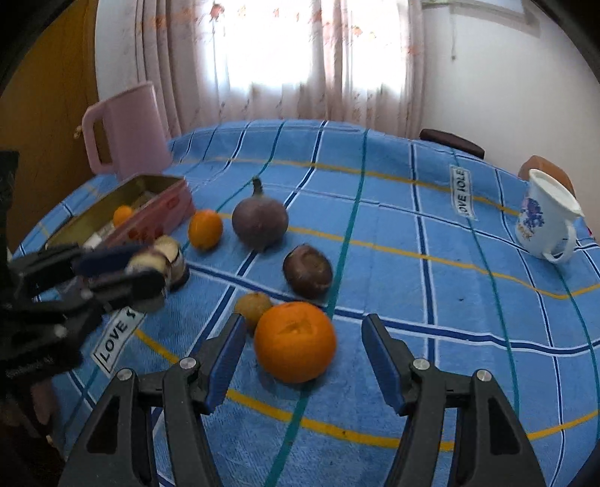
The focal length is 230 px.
Seen from the camera, in which direction would pushing the pink jug sideways never bring it nearer to the large orange at (294, 337): right or left?
Answer: Left
A curtain drawn sideways across the camera's view hides the large orange at (294, 337) sooner than the pink jug. Was it drawn from the left or right?
Answer: Right
Applying a synthetic depth-of-field filter focused right near the lens, which would lose more detail, the pink jug or the large orange at (294, 337)?
Answer: The pink jug
